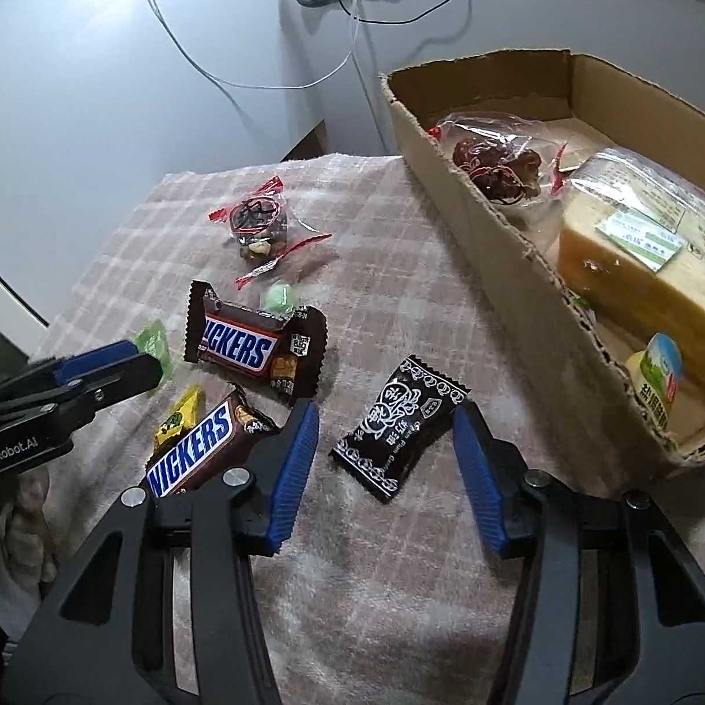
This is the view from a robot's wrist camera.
Input: Tell me the width of the black wrapped candy at (397, 434) in the real world.
Output: 24 millimetres
Input: Can you tell me whether the wrapped cake slice or the yellow candy at (180, 417) is closer to the camera?
Output: the wrapped cake slice
Input: Which is further into the scene, the small pale green candy at (278, 299) or the small yellow-green pack?
Output: the small pale green candy
Input: How far is the black wrapped candy at (397, 434) from where the picture was taken?
Output: 117 millimetres
